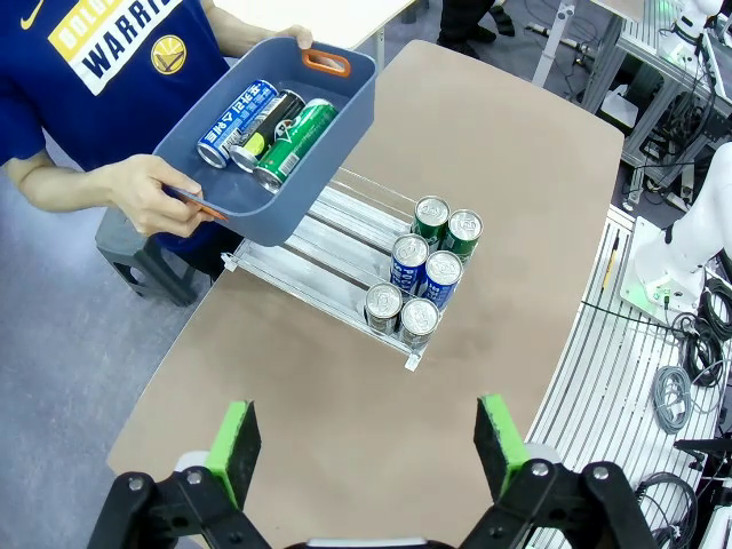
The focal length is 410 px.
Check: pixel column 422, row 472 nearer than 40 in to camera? yes
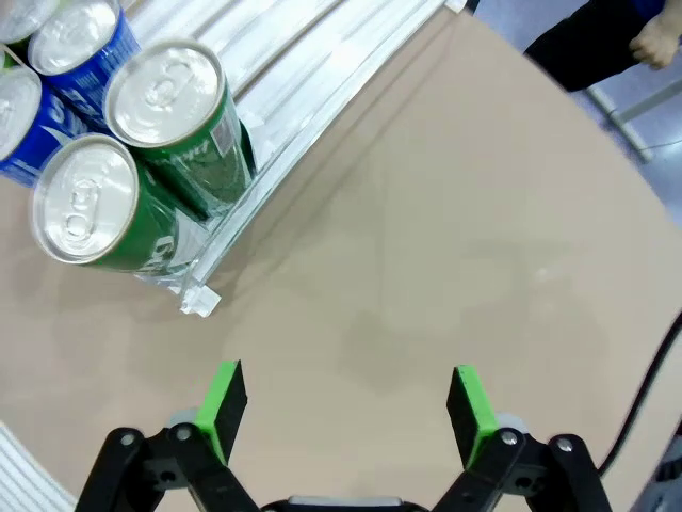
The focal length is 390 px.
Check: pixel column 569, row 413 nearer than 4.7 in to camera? no
